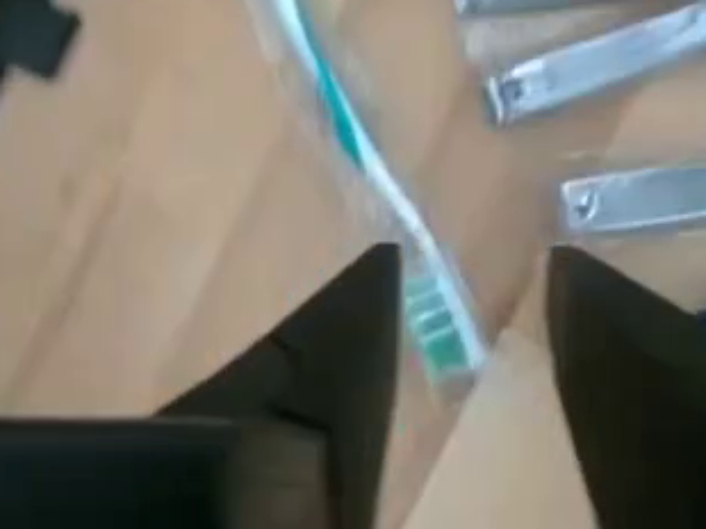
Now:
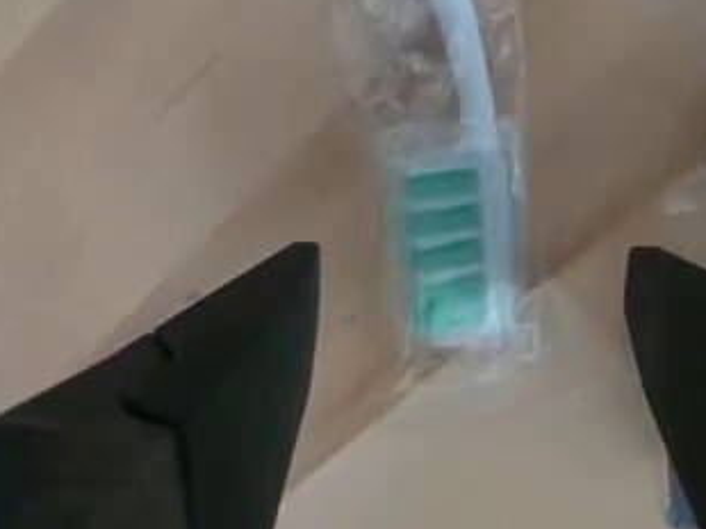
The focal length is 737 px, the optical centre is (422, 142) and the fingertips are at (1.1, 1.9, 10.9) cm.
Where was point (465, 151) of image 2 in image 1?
[431, 268]
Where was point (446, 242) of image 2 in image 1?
[430, 315]
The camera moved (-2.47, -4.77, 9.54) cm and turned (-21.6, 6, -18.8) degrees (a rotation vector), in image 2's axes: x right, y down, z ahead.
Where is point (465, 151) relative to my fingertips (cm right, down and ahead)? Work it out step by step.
Match in image 1: (431, 268)
Lens distortion: small
Corrected for the turn = (431, 268) rotated by (21.6, -6, 18.8) degrees = (358, -25)
Parallax in y = -25 - 151 = -176 px
Pixels from centre = -25 - 142 = -167 px
Depth = (focal length * move down - pixels from centre * move ahead) / parallax = (737 * (-4.77) - (-167) * 9.54) / (-176) = (-3515.49 - (-1593.18)) / (-176) = -1922.31 / (-176) = 10.9 cm
Right of the camera = (x - centre x) * depth / focal length = (465 - 422) * 10.9 / 737 = 0.6 cm
Down from the camera = (y - centre y) * depth / focal length = (151 - 142) * 10.9 / 737 = 0.1 cm
Offset = (right, down, depth) - fingertips = (0.6, 0.1, 10.9) - (1.1, 1.9, 10.9) = (-0.5, -1.8, 0.0) cm
Between the fingers? maybe
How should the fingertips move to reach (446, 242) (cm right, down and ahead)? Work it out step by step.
Match in image 1: (430, 315)
Lens distortion: small
Corrected for the turn = (430, 315) rotated by (21.6, -6, 18.8) degrees = (343, 19)
Parallax in y = 19 - 242 = -223 px
Pixels from centre = 19 - 142 = -123 px
Depth = (focal length * move down - pixels from centre * move ahead) / parallax = (737 * (-4.77) - (-123) * 9.54) / (-223) = (-3515.49 - (-1173.42)) / (-223) = -2342.07 / (-223) = 10.5 cm
Right of the camera = (x - centre x) * depth / focal length = (446 - 422) * 10.5 / 737 = 0.3 cm
Down from the camera = (y - centre y) * depth / focal length = (242 - 142) * 10.5 / 737 = 1.4 cm
Offset = (right, down, depth) - fingertips = (0.3, 1.4, 10.5) - (1.1, 1.9, 10.9) = (-0.8, -0.5, -0.4) cm
Between the fingers? yes
